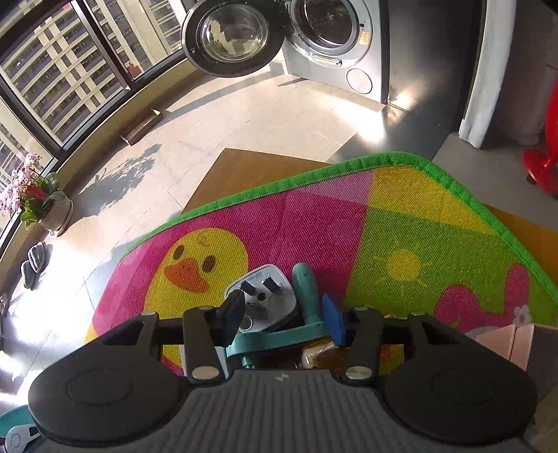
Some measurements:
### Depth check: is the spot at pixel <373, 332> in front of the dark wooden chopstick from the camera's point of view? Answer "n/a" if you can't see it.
n/a

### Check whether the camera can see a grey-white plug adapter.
yes

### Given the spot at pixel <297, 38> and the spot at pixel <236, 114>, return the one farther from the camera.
the spot at pixel <236, 114>

